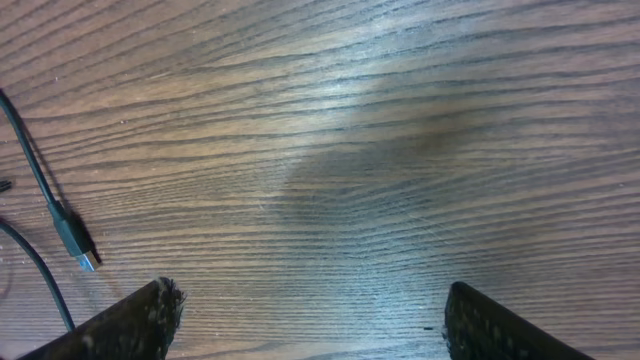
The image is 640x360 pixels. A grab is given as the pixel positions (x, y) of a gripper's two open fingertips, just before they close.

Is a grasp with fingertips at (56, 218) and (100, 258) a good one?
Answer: No

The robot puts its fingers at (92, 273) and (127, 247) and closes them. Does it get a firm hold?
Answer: No

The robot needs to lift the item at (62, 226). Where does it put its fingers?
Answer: [[52, 231], [90, 217]]

